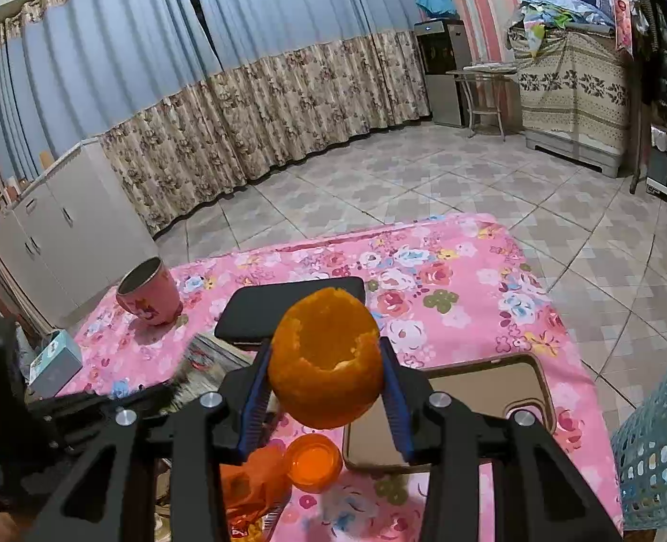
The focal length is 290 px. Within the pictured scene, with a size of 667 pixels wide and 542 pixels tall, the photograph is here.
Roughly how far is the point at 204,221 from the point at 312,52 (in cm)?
160.5

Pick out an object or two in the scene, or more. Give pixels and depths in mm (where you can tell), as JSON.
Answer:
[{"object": "turquoise basket", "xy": [666, 437]}, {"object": "orange cap", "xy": [315, 463], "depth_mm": 171}, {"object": "small blue box", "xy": [55, 360]}, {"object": "hollow orange peel", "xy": [327, 360], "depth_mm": 98}, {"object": "orange wrapper", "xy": [251, 494], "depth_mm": 144}]

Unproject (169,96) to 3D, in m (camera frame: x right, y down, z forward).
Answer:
(-1.170, -1.258, 1.598)

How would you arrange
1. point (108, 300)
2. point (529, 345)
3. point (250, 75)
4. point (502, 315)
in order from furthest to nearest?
point (250, 75) > point (108, 300) > point (502, 315) > point (529, 345)

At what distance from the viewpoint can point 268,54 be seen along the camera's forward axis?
177.1cm

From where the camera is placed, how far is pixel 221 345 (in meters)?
0.222

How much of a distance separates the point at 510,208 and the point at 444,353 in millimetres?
1203

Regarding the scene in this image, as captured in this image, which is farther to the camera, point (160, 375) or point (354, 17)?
point (354, 17)

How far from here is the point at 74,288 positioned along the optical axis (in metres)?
1.319

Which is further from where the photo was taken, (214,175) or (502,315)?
(214,175)

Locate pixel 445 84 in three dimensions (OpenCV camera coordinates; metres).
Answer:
(0.999, -1.624, 2.071)

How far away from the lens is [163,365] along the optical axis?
0.283m

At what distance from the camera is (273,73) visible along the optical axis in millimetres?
1872

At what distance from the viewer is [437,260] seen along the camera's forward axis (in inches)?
11.74

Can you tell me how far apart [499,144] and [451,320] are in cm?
208.0

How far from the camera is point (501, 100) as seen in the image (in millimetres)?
1820

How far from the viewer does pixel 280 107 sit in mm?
2048

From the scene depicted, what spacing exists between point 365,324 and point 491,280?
0.203 m
